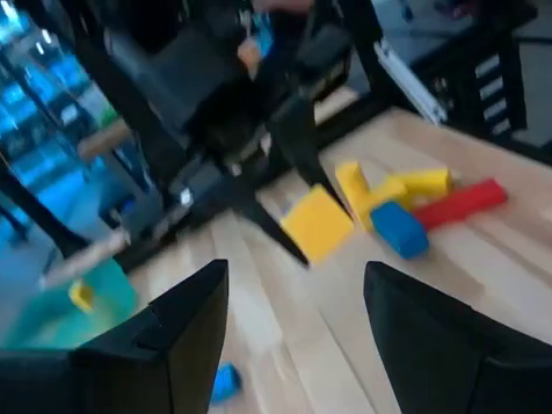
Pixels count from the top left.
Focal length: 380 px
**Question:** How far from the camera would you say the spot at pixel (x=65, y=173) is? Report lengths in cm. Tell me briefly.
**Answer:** In this image, the depth of the spot at pixel (x=65, y=173) is roughly 398.1 centimeters.

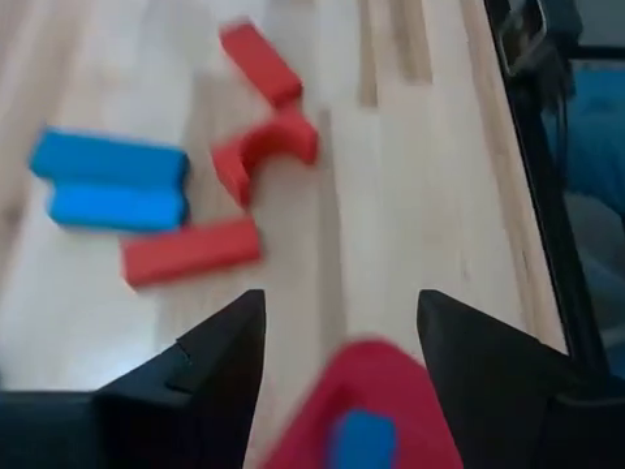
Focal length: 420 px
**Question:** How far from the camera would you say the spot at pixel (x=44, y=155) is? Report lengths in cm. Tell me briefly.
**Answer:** In this image, the depth of the spot at pixel (x=44, y=155) is roughly 24.3 centimeters.

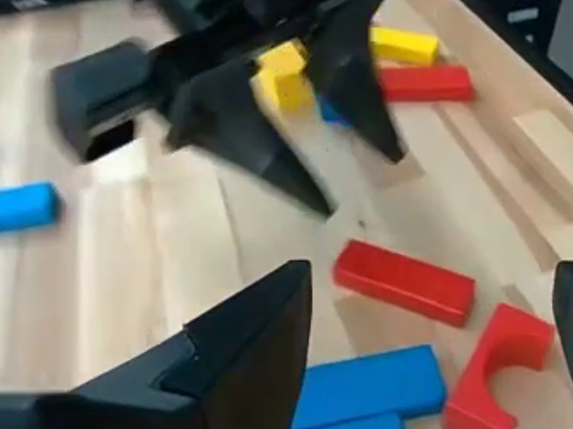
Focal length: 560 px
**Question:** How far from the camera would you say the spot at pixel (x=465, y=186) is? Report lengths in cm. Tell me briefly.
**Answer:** In this image, the depth of the spot at pixel (x=465, y=186) is roughly 35.8 centimeters.

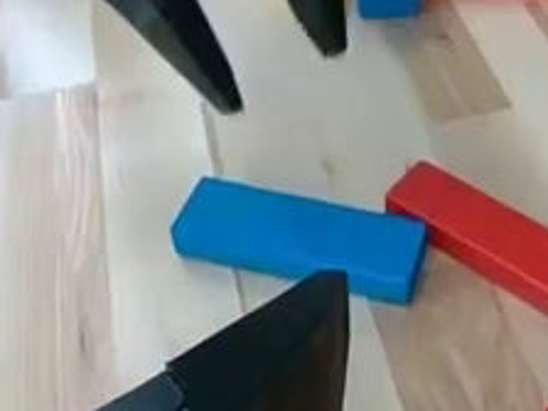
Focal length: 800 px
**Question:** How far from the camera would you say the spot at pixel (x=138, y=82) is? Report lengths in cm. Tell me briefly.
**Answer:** In this image, the depth of the spot at pixel (x=138, y=82) is roughly 38.6 centimeters.

